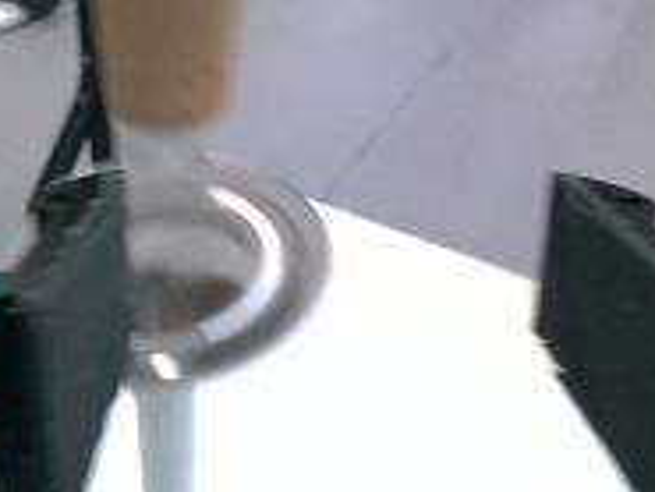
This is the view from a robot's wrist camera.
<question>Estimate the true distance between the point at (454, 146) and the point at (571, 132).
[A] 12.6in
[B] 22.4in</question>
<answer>A</answer>
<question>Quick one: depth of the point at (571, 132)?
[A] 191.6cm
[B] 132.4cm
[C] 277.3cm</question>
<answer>A</answer>
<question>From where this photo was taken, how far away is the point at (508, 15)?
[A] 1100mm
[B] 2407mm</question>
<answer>B</answer>
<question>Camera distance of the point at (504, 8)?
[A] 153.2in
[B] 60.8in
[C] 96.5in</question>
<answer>C</answer>
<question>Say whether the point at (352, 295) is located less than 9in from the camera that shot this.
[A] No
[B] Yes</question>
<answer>A</answer>
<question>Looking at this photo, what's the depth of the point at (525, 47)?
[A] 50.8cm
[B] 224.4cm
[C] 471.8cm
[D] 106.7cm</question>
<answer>B</answer>
